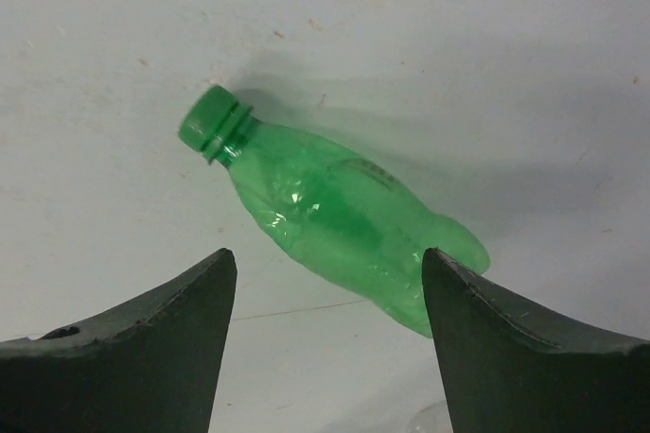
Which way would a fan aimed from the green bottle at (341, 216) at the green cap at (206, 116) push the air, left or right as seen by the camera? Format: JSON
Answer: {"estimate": "left"}
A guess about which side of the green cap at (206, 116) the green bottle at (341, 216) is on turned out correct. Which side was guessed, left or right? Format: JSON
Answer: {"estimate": "right"}
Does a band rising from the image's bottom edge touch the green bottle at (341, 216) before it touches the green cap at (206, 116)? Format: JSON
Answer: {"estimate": "yes"}
